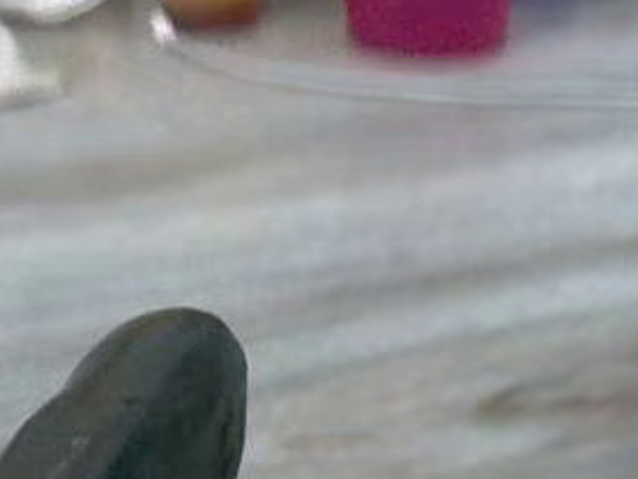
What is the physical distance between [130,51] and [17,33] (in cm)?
6.5

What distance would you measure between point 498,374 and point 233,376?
0.16 metres

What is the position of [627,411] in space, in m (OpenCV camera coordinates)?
(0.080, 0.044, 0.231)

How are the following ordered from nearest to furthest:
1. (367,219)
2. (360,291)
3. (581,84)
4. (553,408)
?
(553,408) < (360,291) < (367,219) < (581,84)

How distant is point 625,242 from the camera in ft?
1.01

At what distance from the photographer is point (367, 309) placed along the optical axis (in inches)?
10.93

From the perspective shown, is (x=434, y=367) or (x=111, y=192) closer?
(x=434, y=367)

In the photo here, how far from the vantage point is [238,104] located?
1.399ft

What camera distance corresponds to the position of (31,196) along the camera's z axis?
1.152 ft

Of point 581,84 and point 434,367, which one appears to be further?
point 581,84

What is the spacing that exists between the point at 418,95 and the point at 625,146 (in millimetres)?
102

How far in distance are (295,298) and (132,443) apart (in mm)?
209

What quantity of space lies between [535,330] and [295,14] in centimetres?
32.3

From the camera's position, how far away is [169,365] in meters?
0.09

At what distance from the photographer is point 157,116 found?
1.365 feet

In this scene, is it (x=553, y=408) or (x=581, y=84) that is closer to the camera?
(x=553, y=408)

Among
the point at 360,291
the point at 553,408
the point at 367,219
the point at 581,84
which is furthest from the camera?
the point at 581,84

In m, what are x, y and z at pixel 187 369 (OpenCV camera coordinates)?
(-0.012, 0.012, 0.090)

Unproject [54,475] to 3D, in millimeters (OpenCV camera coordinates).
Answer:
(-19, 17, 71)

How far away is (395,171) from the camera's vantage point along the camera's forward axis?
363 millimetres

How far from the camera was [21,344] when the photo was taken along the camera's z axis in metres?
0.27

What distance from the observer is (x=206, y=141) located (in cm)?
39.3
